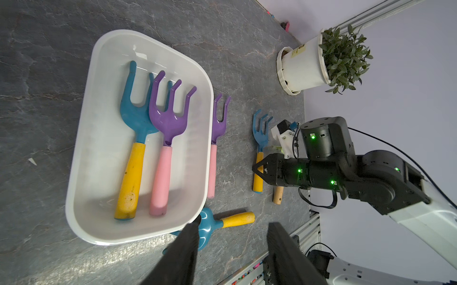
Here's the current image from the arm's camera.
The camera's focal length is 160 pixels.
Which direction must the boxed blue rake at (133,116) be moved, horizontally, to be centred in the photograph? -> right
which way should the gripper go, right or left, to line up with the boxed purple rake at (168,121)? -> left
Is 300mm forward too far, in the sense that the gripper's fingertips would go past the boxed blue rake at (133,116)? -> yes
